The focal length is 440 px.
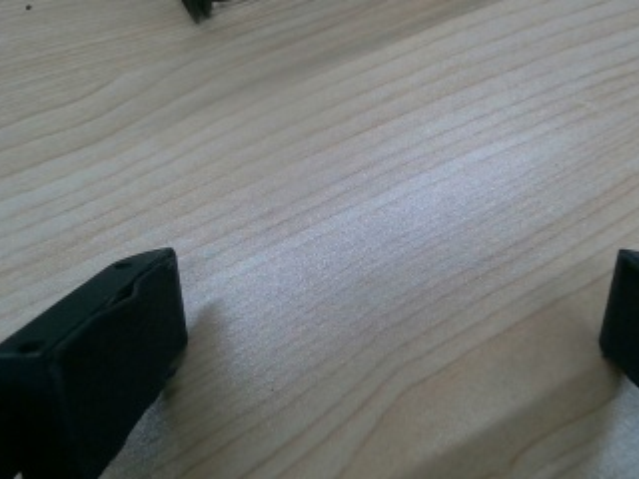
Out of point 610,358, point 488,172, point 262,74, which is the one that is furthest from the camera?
point 262,74

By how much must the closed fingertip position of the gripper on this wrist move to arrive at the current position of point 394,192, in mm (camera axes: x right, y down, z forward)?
(3, -20, 1)

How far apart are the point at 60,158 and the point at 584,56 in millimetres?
160

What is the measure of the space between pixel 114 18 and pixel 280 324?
12.2cm

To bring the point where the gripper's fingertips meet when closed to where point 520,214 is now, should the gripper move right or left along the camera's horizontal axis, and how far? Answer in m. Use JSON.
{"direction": "right", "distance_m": 0.035}

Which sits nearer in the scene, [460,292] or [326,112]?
[460,292]

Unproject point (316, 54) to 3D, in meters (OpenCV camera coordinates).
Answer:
(-0.001, -0.059, 0.138)

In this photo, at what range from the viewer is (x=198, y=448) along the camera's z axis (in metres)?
0.089

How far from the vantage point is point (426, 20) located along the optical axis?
0.142 meters

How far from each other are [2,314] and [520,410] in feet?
0.388

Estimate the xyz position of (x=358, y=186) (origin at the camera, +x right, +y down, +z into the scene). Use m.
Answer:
(0.011, -0.014, 0.115)

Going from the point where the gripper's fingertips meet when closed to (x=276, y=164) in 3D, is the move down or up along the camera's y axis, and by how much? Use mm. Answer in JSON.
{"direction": "up", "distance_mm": 28}

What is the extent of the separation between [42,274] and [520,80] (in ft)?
0.466

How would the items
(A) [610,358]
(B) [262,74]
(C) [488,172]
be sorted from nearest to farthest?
(A) [610,358]
(C) [488,172]
(B) [262,74]

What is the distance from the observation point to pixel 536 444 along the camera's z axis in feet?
0.279

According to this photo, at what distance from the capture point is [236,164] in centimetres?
12.0

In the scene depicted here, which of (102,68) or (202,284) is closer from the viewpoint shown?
(202,284)

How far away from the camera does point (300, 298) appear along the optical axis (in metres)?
0.102

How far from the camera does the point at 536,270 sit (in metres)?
0.102

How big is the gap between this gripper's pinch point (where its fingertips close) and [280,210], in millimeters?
31

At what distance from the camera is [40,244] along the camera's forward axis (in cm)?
11.3

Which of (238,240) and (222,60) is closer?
(238,240)

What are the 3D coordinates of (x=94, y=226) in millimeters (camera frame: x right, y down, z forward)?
(-57, -3, 114)

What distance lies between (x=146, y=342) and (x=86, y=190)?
62mm

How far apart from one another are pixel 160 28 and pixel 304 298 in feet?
0.350

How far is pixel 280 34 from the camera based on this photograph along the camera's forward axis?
0.142 metres

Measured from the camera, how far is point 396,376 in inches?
3.66
